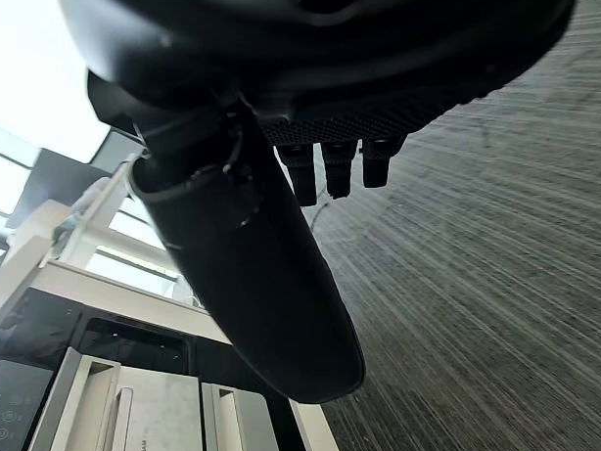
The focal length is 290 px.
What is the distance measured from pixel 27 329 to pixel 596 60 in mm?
1272

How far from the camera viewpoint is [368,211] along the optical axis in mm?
1066

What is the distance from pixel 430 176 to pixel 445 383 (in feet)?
1.891

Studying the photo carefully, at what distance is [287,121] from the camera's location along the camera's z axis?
2.87 inches

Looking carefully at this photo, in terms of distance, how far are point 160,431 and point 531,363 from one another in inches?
25.04

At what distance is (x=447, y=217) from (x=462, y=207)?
41mm

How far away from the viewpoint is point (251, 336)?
0.078m

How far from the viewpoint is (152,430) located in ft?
1.486

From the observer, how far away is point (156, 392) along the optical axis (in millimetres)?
513

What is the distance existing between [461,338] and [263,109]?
2.297 ft

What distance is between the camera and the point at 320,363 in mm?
86

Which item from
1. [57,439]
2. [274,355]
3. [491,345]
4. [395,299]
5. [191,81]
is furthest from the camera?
[395,299]

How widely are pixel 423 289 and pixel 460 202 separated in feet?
0.820

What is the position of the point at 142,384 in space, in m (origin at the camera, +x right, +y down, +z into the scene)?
(-0.281, 0.284, 0.510)

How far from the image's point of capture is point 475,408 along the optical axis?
535 mm

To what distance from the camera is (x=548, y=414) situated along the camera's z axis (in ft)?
1.495

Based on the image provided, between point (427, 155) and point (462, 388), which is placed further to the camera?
point (427, 155)

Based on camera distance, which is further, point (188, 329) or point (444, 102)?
point (188, 329)

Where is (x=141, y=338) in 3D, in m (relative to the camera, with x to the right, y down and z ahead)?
(-0.339, 0.240, 0.616)

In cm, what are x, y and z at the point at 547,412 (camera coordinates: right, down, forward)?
(39.5, 29.9, 45.8)

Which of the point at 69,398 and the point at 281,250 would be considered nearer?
the point at 281,250

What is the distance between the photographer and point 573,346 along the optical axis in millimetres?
475

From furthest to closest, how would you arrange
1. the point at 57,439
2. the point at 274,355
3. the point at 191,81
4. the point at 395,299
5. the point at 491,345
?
the point at 395,299 → the point at 491,345 → the point at 57,439 → the point at 274,355 → the point at 191,81
